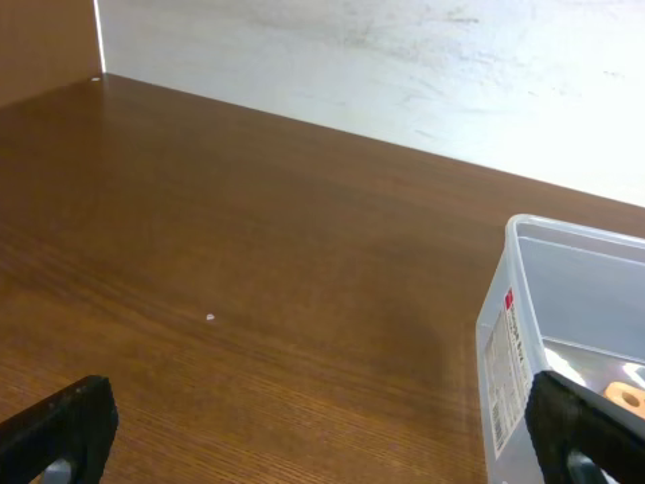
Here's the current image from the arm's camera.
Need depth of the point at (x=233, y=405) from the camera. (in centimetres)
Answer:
The point at (x=233, y=405) sits about 26.9 cm away.
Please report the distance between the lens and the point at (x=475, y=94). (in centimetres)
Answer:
The camera is 55.3 cm from the point at (x=475, y=94).
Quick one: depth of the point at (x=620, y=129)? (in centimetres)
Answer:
Maybe 52.3 cm.
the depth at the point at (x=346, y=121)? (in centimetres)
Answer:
62.7 cm.
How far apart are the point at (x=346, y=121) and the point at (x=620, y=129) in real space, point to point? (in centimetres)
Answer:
About 34.6 cm.
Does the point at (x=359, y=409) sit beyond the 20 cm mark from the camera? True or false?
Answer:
True
